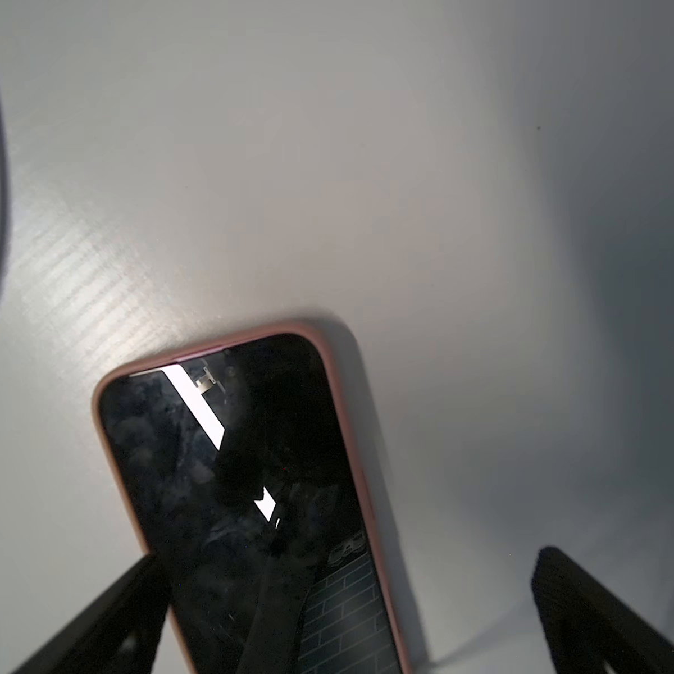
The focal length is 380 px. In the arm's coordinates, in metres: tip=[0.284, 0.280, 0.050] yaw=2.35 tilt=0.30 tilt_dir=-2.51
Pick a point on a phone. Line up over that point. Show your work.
Phone: at (251, 513)
Spot straight below the gripper: (338, 500)
Error right in the image ≈ -0.028 m
Error up in the image ≈ -0.004 m
Image right, in the arm's axes = (cos(yaw), sin(yaw)) = (cos(2.35), sin(2.35)) = (-0.703, 0.711)
Image up, in the arm's axes = (-sin(yaw), cos(yaw)) = (-0.711, -0.703)
Move = error right · image right + error up · image up = -0.028 · (-0.703, 0.711) + (-0.004) · (-0.711, -0.703) = (0.023, -0.017) m
Target = tip + move = (0.284, 0.280) + (0.023, -0.017) = (0.307, 0.263) m
Length of the move = √(0.023² + (-0.017)²) = 0.029 m
Lined up before the move (within 0.02 m)? 0.029 ≥ 0.02, so no
